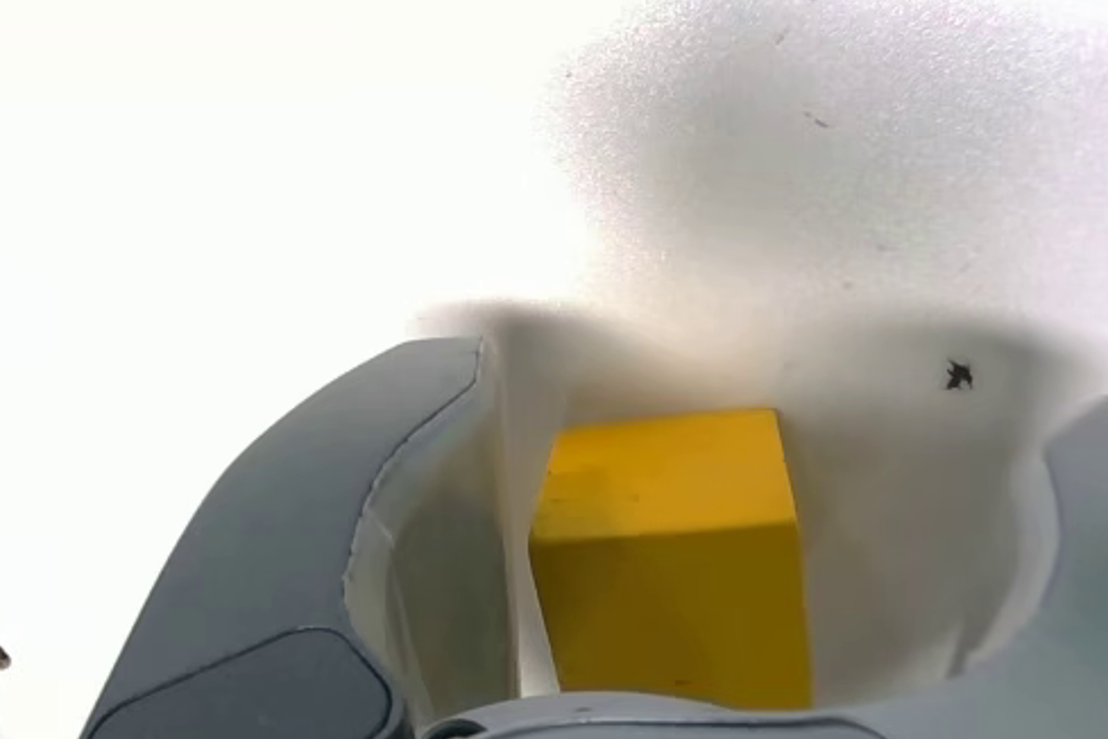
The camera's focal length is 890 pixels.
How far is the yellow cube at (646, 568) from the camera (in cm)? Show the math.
Real span ≈ 3.9 cm
Edge pixels: (534, 576), (801, 557)
Span in the image = √((801 − 534)² + (576 − 557)²) = 268 px
Distance = focal length × real span ÷ span in the image = 890 × 3.9 ÷ 268 = 13.0 cm
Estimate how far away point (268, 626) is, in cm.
7.8
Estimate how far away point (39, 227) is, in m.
0.173
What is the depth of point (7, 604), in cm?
22.4
